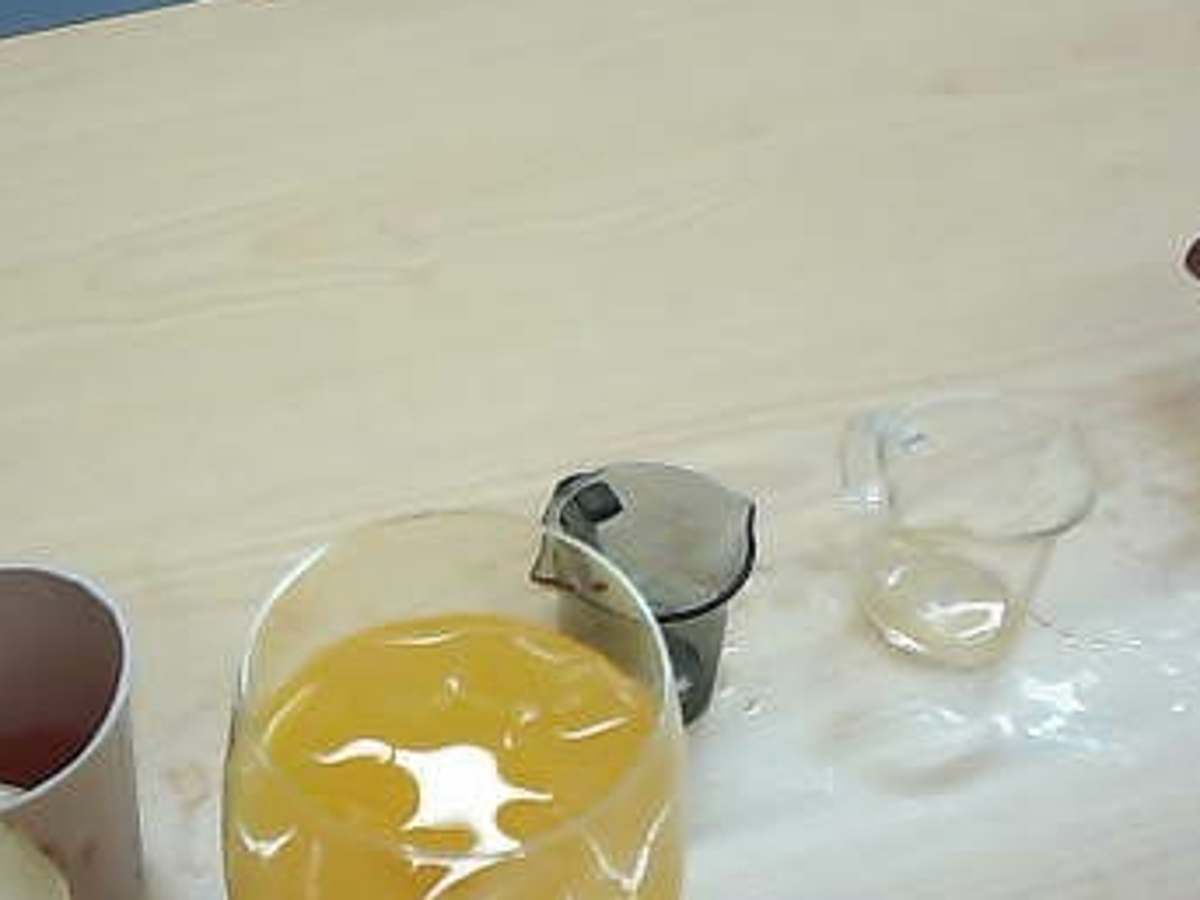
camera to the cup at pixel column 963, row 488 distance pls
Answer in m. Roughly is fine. Maybe 0.53 m.
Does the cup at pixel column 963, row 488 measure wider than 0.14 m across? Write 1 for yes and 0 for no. 0
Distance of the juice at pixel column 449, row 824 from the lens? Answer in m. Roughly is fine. It's 0.25 m away.
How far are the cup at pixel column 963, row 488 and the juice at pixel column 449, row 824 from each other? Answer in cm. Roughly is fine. Approximately 34 cm.
